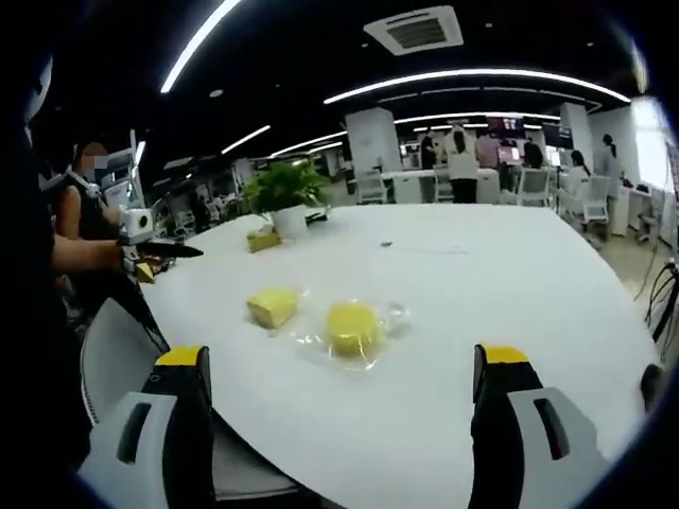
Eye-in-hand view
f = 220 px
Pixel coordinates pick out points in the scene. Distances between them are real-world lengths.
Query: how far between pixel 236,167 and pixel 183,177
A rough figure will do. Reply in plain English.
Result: It's about 5 feet.
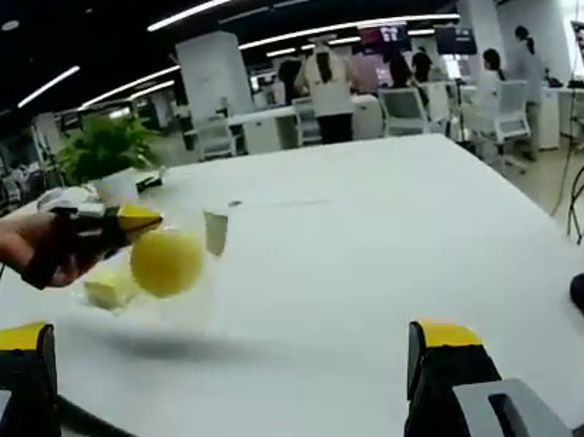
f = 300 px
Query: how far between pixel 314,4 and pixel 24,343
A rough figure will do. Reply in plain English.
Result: It's about 20 feet.
